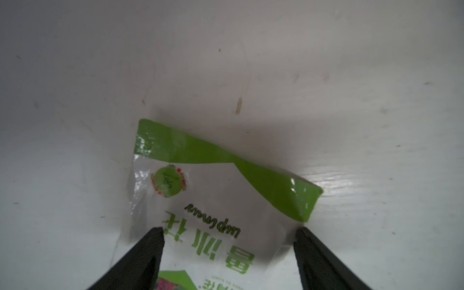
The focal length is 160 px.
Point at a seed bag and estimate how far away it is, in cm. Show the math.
Location: (229, 209)
Endpoints: (130, 195), (276, 253)
Size in pixels = √((276 − 130)² + (253 − 195)²) = 157 px
Actual size ≈ 9.5 cm
Depth = focal length × actual size ÷ size in pixels = 160 × 9.5 ÷ 157 = 9.7 cm
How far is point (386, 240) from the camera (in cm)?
9.1
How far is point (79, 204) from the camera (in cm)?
10.6
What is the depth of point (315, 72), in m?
0.076
